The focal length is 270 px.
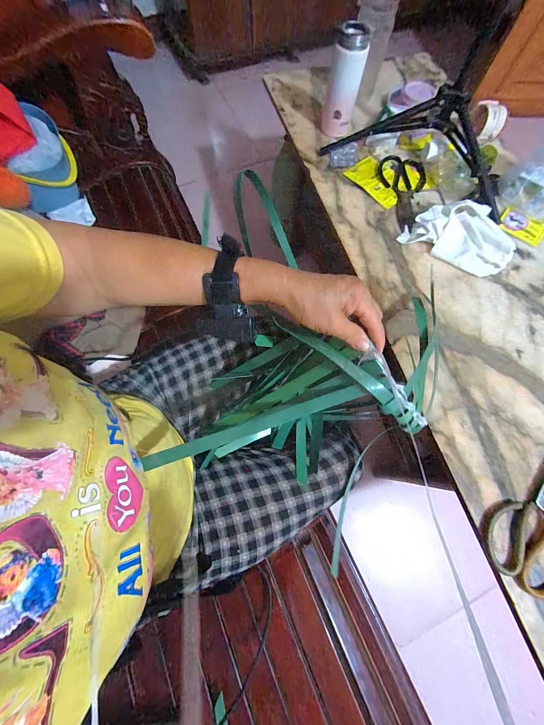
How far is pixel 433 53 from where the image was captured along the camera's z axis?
0.736 meters

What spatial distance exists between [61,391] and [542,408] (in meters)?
0.649

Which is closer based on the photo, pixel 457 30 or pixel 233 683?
pixel 233 683

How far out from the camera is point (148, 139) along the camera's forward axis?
77.6 centimetres

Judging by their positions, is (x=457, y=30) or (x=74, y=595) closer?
(x=74, y=595)

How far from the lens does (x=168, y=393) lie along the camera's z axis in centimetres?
44.9

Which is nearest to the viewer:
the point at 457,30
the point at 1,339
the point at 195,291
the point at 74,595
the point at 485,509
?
the point at 74,595

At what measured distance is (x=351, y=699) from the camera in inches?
17.26

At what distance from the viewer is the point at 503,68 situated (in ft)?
3.822

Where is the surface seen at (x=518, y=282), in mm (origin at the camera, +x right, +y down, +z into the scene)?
(474, -153, 519)

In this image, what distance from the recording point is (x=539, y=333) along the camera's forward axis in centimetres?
48.1

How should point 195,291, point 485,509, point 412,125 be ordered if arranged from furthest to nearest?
point 412,125 > point 485,509 > point 195,291

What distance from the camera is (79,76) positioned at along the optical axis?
2.113ft

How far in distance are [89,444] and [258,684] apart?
51.5cm

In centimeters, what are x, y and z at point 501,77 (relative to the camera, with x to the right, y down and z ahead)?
(101.2, -125.9, 119.3)

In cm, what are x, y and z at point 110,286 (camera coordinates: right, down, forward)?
(-15.9, -7.5, 26.5)

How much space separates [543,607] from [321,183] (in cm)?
79.2

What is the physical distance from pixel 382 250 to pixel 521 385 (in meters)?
0.337

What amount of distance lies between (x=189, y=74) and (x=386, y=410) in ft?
5.801

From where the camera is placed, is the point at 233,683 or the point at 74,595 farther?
the point at 233,683

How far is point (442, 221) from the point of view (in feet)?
1.684

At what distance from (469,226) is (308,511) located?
584mm

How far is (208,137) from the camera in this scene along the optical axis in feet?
4.294
